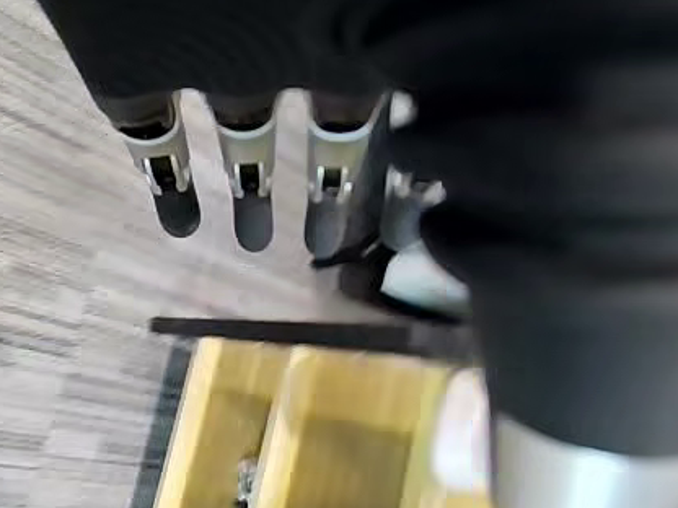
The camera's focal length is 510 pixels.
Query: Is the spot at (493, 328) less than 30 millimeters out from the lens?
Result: no
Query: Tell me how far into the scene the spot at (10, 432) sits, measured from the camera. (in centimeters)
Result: roughly 57.4 centimeters
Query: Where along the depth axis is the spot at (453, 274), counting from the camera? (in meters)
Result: roughly 0.065 meters
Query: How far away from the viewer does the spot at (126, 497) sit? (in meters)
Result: roughly 0.657 meters
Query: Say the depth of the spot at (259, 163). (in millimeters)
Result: roughly 169 millimeters
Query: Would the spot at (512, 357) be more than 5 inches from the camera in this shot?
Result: no
